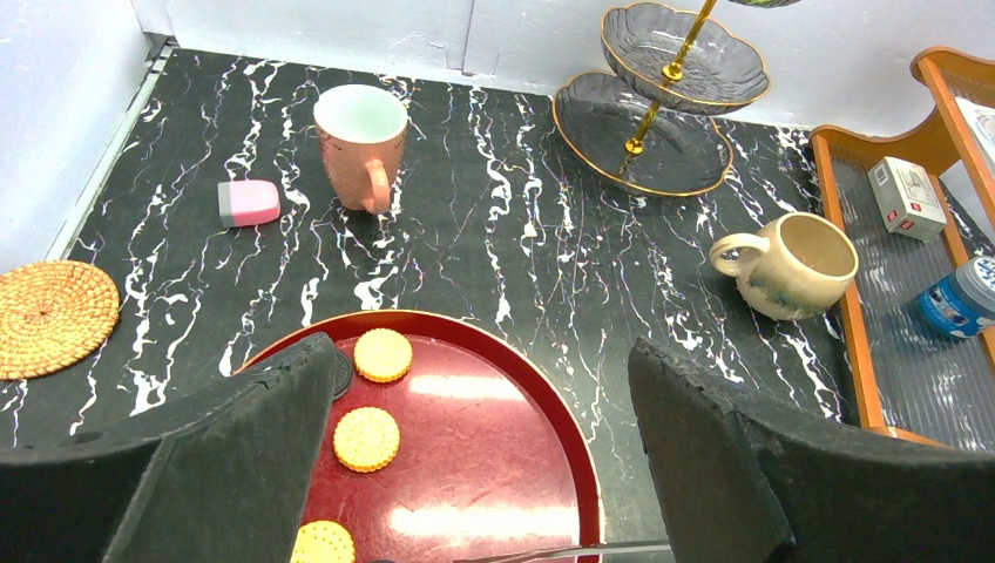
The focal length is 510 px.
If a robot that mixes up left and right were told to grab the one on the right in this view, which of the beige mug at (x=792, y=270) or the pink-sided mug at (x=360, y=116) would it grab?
the pink-sided mug
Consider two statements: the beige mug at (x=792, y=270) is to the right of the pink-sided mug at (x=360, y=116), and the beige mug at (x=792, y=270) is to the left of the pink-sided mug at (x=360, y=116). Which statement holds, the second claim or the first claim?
the first claim
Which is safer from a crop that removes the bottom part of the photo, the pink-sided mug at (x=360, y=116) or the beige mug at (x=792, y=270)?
the pink-sided mug
